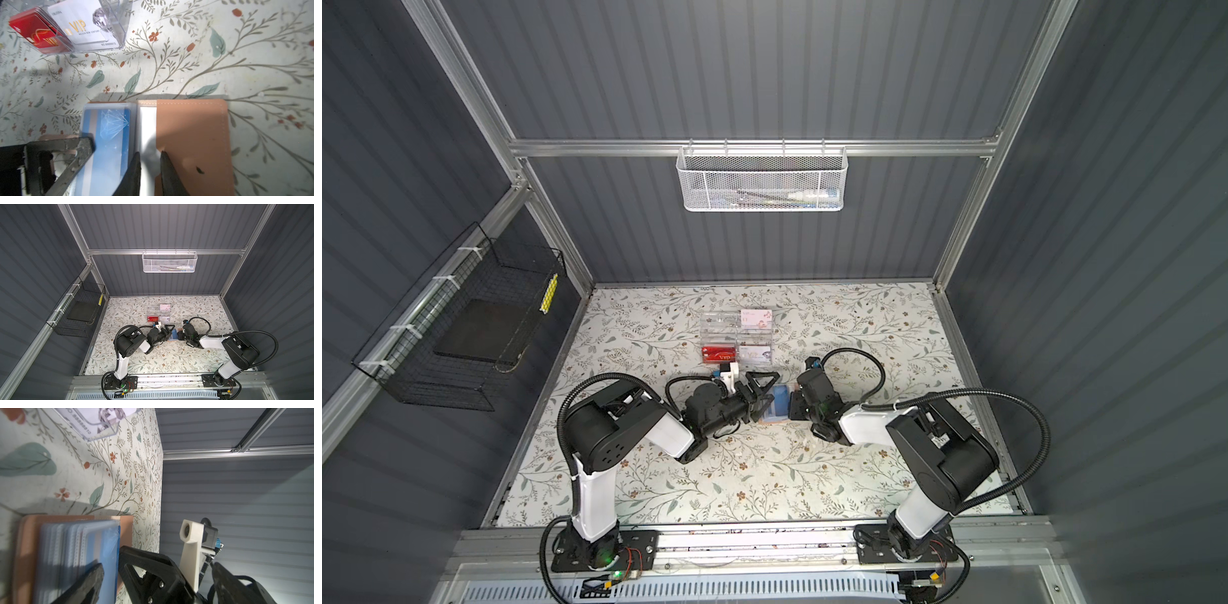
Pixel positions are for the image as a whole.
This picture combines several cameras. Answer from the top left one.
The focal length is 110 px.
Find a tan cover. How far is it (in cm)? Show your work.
Pixel: (192, 135)
Edges: (157, 148), (230, 147)
Size in pixels = √((230 − 157)² + (148 − 147)²) = 73 px
Actual size ≈ 5.7 cm
Depth = focal length × actual size / size in pixels = 110 × 5.7 / 73 = 8.6 cm
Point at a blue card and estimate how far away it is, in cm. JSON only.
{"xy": [110, 135], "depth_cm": 10.3}
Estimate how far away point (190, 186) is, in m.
0.085
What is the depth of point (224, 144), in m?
0.084
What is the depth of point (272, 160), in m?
0.078
